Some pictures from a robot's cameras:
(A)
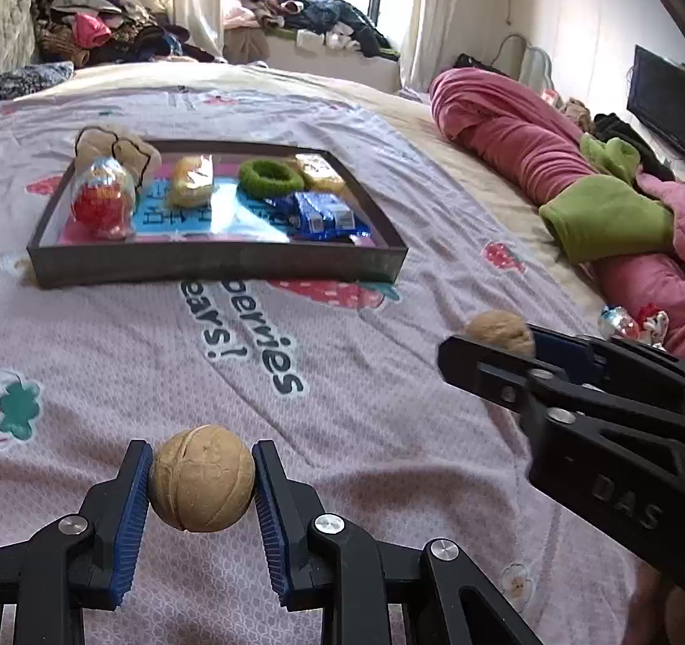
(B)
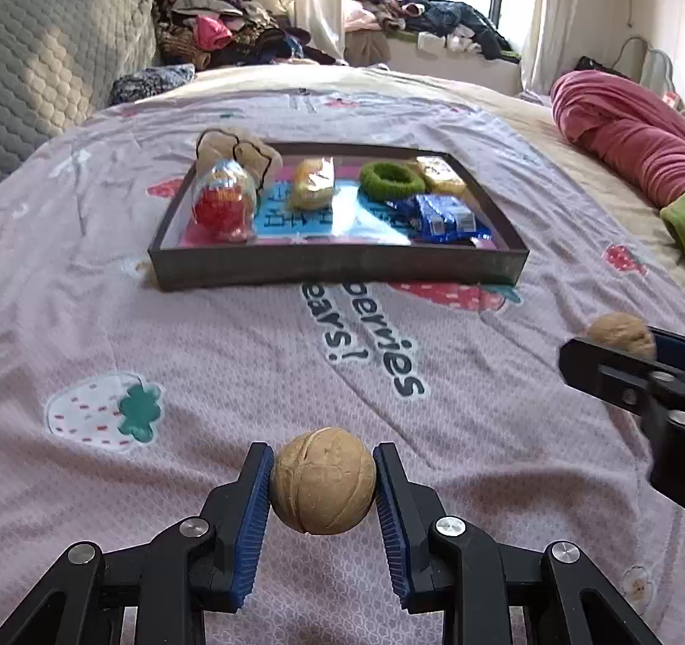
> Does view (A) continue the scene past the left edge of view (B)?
No
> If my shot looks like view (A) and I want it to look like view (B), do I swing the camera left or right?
Left
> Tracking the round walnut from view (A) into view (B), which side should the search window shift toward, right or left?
Right
